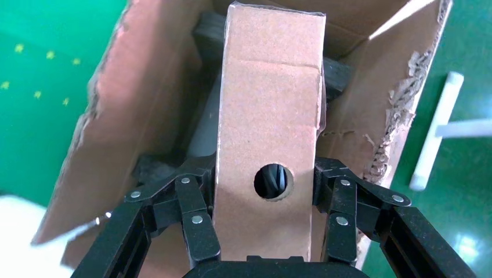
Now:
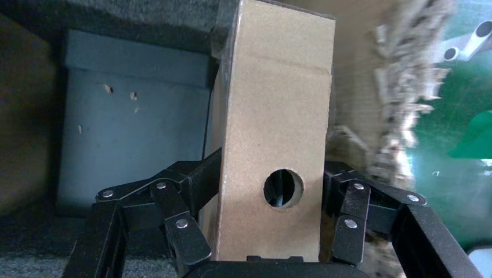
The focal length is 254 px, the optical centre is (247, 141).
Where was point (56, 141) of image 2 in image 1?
[189, 120]
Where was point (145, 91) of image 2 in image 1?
hidden
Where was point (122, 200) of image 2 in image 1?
on the gripper
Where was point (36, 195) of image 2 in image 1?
[170, 148]
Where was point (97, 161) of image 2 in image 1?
[207, 139]
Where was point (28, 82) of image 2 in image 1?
[191, 84]
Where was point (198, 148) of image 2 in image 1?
hidden
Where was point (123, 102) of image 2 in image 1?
hidden
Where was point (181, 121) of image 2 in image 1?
hidden
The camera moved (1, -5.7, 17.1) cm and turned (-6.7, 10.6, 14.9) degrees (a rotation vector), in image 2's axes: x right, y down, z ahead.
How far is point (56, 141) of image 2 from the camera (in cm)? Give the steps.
Match in image 1: (189, 120)
Lens distortion: small
Without the rotation = (189, 120) rotated by (6.7, -10.6, -14.9) degrees = (128, 111)
Shift in x = 128 - 56 = 72 px
Pixels from centre = 128 - 247 = -119 px
Depth = (focal length * move right - pixels from centre * move ahead) / shift = (254 * 1 - (-119) * 17.1) / 72 = (254 - (-2034.9)) / 72 = 2288.9 / 72 = 31.8 cm
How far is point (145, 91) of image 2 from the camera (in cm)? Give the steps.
Match in image 1: hidden, so can't triangulate
Depth by eye: about 32.4 cm
